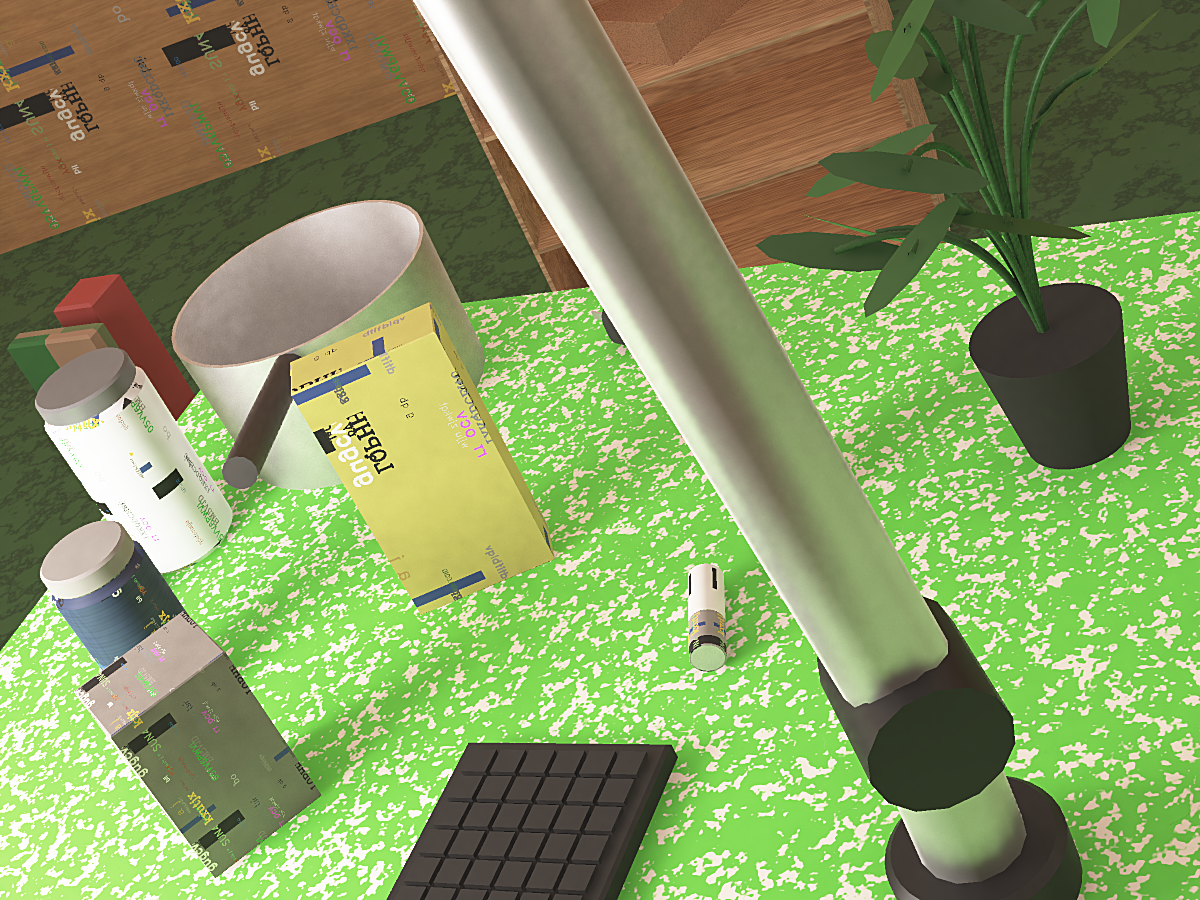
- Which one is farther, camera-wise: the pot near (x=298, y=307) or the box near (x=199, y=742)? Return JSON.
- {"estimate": "pot"}
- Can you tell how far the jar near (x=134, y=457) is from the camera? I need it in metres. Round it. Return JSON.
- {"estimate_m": 1.36}
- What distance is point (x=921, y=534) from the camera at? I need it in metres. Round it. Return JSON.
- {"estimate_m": 1.14}
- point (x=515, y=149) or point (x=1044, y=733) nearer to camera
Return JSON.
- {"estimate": "point (x=515, y=149)"}
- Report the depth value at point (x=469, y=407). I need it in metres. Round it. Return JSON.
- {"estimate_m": 1.19}
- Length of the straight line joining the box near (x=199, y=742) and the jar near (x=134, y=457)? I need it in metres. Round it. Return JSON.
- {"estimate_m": 0.31}
